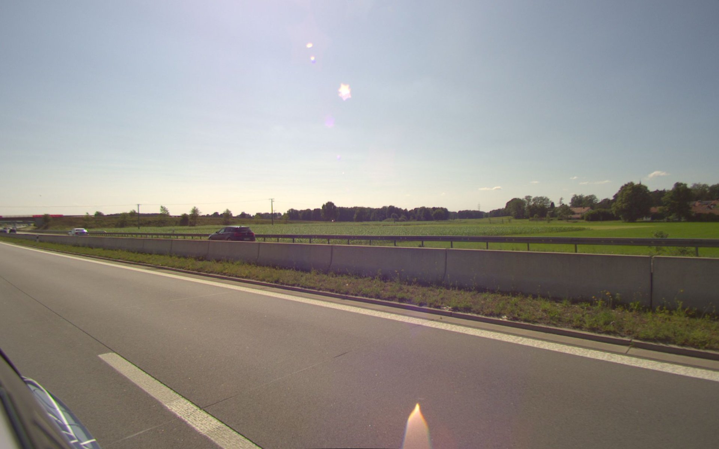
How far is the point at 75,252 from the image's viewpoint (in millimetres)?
24275

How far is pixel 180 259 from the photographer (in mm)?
15468

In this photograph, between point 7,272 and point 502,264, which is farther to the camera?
point 7,272

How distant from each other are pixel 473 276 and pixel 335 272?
368 centimetres

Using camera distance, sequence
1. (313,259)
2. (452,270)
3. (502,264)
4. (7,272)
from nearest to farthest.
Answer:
(502,264), (452,270), (313,259), (7,272)

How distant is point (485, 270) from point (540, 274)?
3.32 ft

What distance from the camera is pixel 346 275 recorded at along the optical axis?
9.57 meters

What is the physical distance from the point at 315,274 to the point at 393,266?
7.66ft

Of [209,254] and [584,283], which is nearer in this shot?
[584,283]

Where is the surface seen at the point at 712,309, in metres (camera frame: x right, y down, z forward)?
(4.93, 1.15, 5.13)

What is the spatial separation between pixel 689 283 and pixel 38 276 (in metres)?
16.7

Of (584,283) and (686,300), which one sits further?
(584,283)

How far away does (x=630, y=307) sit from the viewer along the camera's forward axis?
5.49m

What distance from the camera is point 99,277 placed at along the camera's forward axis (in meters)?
11.8

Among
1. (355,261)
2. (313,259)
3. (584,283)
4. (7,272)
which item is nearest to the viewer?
(584,283)

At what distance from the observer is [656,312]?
5.35m

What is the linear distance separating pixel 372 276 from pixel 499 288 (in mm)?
3071

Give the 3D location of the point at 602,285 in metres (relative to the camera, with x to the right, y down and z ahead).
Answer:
(4.09, 1.00, 6.15)

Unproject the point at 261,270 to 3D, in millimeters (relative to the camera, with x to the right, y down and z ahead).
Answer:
(-2847, 1420, 11560)

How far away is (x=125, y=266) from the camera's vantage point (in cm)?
1540

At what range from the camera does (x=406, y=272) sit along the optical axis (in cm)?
863

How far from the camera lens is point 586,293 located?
618cm

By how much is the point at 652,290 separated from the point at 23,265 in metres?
22.1
